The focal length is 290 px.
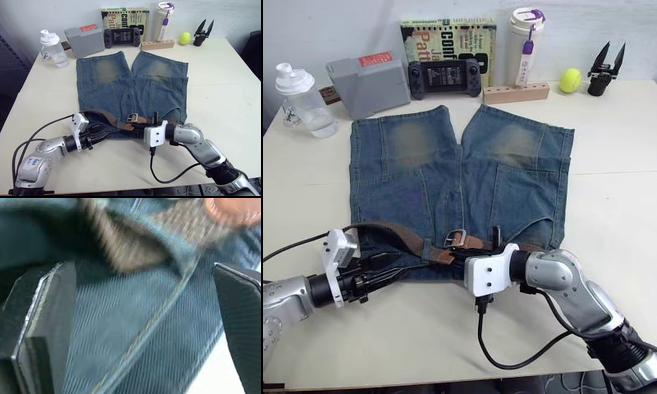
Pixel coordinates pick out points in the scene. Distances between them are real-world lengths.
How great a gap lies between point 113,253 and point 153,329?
0.03m

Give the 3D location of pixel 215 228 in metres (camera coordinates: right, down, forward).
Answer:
(0.040, -0.032, 0.134)

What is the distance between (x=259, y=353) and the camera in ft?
0.24

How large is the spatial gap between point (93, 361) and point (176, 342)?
39mm

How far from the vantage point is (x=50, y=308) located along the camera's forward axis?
0.07 metres

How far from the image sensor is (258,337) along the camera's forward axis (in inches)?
2.86

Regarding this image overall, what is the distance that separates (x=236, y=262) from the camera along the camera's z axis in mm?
159

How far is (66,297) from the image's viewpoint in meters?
0.08

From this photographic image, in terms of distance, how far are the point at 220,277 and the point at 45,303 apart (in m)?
0.06

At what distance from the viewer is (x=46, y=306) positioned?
0.07 meters

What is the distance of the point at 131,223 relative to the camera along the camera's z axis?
11.9 cm

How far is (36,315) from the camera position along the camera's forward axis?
63mm

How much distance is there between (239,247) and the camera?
0.532ft

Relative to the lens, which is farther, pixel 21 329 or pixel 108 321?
pixel 108 321

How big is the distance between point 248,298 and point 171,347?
0.160 ft

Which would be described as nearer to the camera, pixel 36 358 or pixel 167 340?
pixel 36 358

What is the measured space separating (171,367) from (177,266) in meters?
0.04

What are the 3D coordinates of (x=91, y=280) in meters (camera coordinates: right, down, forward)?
(-0.015, -0.006, 0.111)

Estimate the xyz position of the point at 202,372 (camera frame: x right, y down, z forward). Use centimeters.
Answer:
(3.0, 3.2, 12.6)
